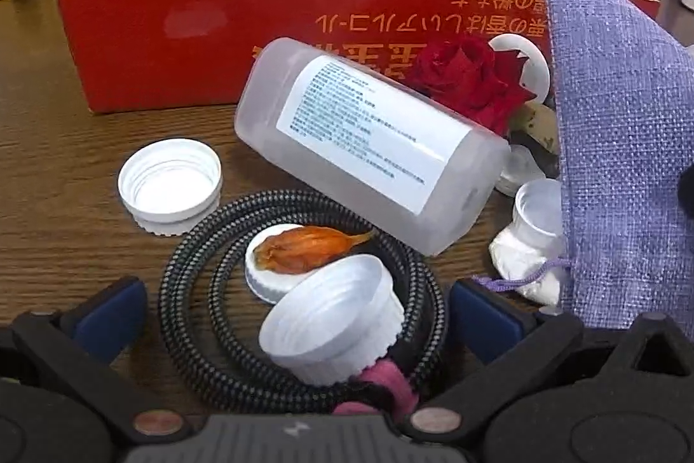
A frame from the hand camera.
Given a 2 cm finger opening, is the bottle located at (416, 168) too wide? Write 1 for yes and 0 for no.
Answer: 1
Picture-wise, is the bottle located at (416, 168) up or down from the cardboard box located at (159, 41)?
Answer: Down
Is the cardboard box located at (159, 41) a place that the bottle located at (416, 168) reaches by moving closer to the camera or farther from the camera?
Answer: Farther
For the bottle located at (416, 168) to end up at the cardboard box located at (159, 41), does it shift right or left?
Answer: Left
